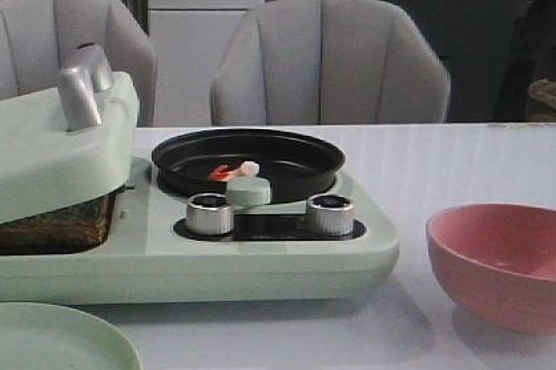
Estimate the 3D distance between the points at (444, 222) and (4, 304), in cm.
32.6
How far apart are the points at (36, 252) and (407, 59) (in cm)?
112.9
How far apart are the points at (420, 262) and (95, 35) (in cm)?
145.5
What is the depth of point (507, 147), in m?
0.876
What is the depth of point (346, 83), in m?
1.397
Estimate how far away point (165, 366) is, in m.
0.416
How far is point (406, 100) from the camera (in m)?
1.323
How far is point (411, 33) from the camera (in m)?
1.360
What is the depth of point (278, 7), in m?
1.429
